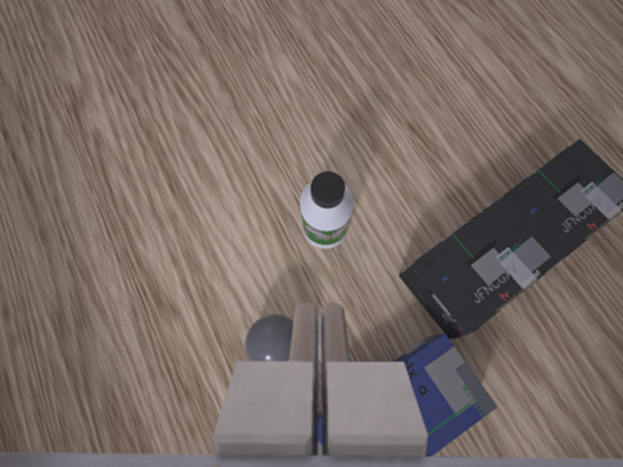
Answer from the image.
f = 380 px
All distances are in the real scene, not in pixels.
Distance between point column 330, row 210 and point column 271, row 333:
12.3 centimeters
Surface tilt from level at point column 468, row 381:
0°
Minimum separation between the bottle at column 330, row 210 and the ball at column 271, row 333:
8.4 centimeters
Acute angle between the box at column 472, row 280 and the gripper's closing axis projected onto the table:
36°
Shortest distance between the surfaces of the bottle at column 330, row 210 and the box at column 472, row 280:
7.1 centimeters
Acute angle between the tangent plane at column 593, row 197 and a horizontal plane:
0°
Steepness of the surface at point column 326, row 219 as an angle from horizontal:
60°
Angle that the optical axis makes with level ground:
73°
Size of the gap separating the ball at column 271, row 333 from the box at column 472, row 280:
12.0 centimeters
